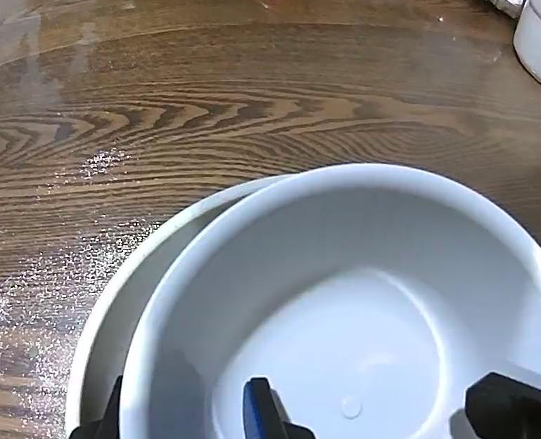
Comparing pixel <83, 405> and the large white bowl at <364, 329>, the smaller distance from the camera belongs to pixel <83, 405>.
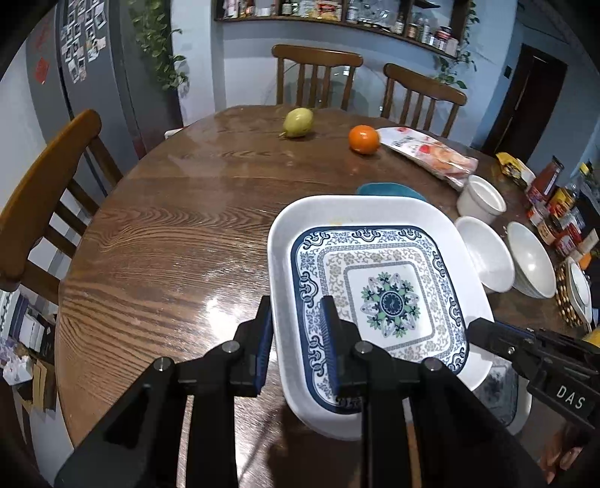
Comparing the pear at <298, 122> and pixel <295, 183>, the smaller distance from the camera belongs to pixel <295, 183>.
